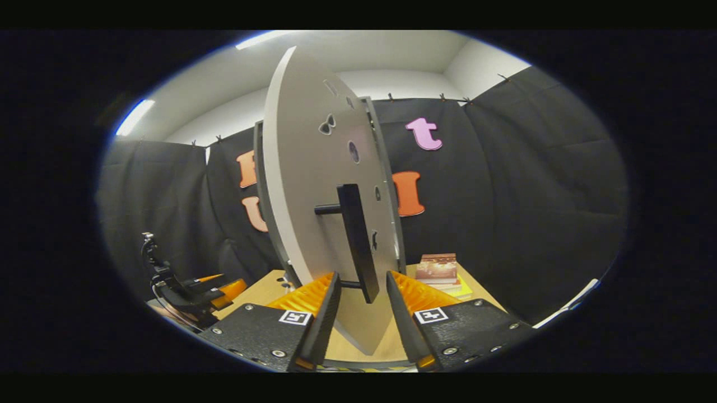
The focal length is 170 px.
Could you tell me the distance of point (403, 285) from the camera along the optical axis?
11.7cm

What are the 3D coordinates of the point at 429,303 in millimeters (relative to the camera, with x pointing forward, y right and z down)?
(85, 45, 63)

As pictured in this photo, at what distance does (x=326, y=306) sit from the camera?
89 mm

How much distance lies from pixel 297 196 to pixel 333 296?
90 mm

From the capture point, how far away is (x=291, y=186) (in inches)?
4.70

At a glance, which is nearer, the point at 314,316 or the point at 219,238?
the point at 314,316

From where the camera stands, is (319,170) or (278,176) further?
(319,170)

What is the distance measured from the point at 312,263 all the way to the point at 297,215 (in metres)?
0.046

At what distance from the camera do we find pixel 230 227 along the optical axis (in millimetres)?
797

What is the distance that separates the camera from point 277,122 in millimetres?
102

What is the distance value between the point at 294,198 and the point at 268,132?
6.7 cm

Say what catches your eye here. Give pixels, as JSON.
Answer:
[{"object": "black door handle", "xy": [355, 240]}]

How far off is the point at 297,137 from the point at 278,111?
3.7cm

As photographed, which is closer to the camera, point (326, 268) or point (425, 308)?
point (425, 308)

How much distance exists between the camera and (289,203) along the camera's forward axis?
11.6cm

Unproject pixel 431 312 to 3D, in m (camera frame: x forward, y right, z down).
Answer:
(0.066, 0.038, 0.057)

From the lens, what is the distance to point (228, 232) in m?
0.795

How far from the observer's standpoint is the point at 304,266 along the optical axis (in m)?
0.124
